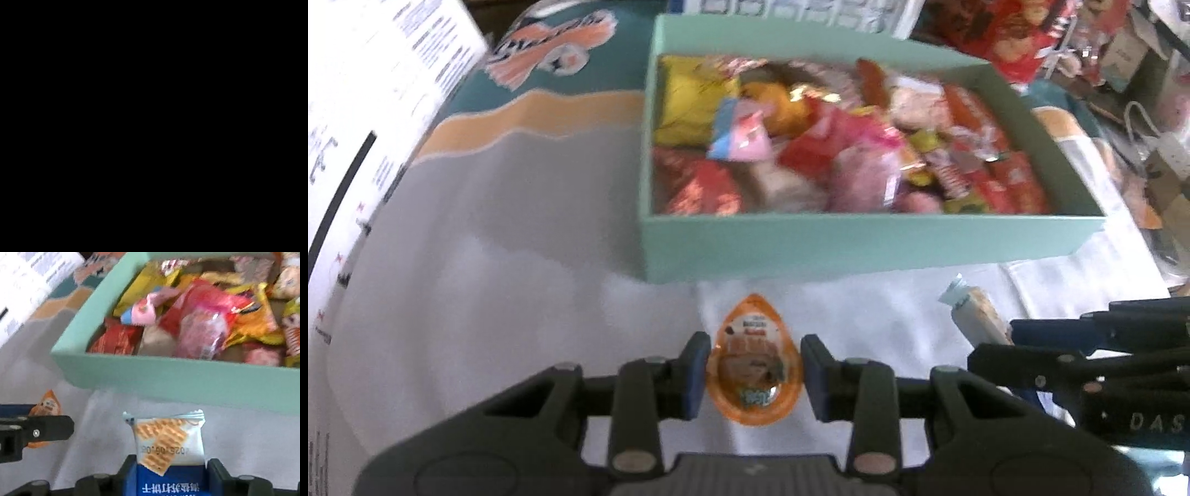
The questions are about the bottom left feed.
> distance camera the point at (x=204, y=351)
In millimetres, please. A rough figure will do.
248mm
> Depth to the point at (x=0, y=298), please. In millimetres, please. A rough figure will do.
474mm
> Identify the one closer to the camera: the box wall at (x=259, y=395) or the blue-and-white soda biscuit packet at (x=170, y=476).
The blue-and-white soda biscuit packet
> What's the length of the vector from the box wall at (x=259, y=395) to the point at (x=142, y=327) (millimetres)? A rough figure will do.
164mm
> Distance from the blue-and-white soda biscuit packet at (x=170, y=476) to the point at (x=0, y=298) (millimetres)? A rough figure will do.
489mm
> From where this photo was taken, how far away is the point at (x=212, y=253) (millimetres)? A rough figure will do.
376mm
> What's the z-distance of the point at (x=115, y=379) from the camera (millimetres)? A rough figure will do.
270mm
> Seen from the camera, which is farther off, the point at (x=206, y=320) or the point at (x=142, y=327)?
The point at (x=142, y=327)
